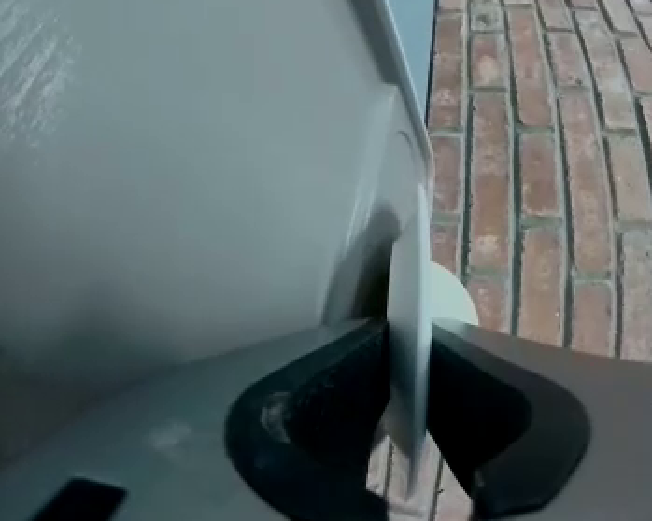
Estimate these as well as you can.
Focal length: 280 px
> Estimate the distance from the camera to the surface at (316,122). Use a full sentence.
The image puts the surface at (316,122) at a depth of 104 mm.
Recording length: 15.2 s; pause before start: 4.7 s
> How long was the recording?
15.2 s
> Say which is nearer to the lens: the surface at (466,232) or the spot at (411,309). Use a full sentence.
The surface at (466,232) and the spot at (411,309) differ in depth, and the closer of them is the spot at (411,309).
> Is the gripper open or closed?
The gripper is closed on a thin, pale edge.
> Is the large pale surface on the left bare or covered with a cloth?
The large pale surface is bare.
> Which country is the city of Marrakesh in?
Marrakesh is in Morocco.
> What's the distance to the surface at (555,245) from the camera position? Use a full sentence.
Judging by eye, the surface at (555,245) is 253 mm from the camera.
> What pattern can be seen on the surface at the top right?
Reddish bricks with grey mortar lines
